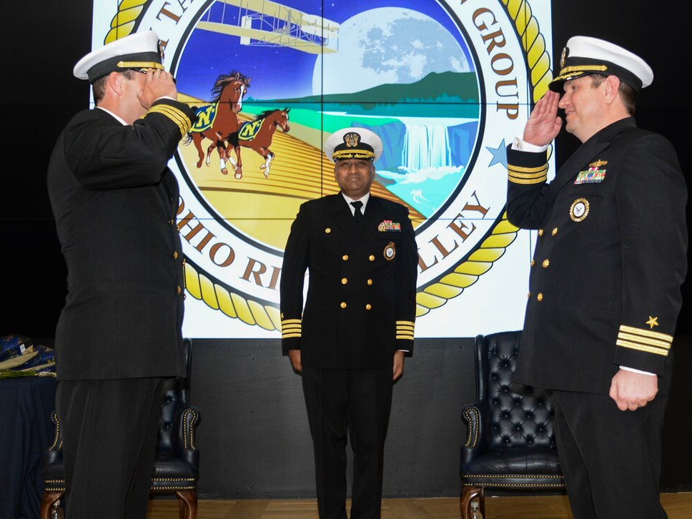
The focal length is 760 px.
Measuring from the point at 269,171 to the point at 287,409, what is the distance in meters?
1.28

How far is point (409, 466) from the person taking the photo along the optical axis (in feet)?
13.1

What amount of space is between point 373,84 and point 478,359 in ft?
5.20

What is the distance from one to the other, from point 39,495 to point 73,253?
1944mm

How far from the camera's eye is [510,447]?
3.46 m

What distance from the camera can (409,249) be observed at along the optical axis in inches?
132

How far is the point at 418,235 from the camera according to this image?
406cm

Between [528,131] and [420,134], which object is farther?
[420,134]

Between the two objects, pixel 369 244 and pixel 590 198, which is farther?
pixel 369 244

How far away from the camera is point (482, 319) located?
403 centimetres

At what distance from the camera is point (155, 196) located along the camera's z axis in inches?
73.6

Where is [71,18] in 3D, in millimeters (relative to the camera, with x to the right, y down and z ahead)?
(-1490, -1307, 4118)

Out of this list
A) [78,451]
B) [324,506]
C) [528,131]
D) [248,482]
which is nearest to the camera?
[78,451]

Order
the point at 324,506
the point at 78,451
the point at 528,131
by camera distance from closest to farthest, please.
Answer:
the point at 78,451, the point at 528,131, the point at 324,506

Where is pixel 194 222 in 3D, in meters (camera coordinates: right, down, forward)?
(-0.80, -0.20, 4.03)

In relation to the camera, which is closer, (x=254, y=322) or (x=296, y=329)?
(x=296, y=329)

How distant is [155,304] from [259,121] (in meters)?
2.44

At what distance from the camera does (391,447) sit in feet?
13.1

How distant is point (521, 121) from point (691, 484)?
2152 mm

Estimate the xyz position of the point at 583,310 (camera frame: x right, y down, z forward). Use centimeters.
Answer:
(55, 12, 176)

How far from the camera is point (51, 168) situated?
1.86 metres

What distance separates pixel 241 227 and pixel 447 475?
5.61ft

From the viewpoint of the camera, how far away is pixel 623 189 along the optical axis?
1.72m
